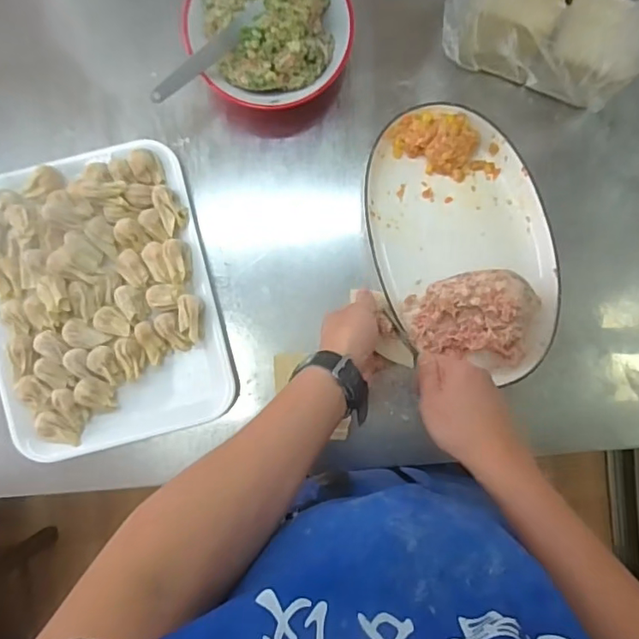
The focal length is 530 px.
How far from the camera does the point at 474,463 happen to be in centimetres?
42.9

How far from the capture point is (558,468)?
4.781ft

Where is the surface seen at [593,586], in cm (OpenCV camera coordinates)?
(18.7, 18.3, 34.4)

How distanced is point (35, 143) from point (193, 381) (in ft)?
1.062

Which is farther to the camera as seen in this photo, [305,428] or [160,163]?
[160,163]

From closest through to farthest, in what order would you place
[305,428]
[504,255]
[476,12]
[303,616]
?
[303,616] < [305,428] < [476,12] < [504,255]

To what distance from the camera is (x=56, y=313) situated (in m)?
0.588

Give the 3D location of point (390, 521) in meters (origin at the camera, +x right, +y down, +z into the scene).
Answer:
(0.045, 0.130, 0.328)

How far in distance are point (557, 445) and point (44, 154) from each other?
690 millimetres

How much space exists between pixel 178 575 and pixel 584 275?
552 mm

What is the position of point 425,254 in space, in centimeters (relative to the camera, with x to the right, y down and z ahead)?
(12.2, -7.2, 61.4)

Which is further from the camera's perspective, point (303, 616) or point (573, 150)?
point (573, 150)

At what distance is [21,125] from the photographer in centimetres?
63.2

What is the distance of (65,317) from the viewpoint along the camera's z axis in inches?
23.38

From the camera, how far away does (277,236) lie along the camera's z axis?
24.41 inches

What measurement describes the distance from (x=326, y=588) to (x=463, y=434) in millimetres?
203

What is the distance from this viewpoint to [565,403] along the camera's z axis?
0.634m

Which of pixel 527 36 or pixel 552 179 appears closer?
pixel 527 36

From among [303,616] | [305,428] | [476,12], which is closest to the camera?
[303,616]

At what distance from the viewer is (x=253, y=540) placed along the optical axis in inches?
14.51

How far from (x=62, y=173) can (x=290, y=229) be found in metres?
0.260

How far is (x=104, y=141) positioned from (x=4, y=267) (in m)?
0.180

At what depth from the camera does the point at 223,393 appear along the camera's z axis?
1.968ft
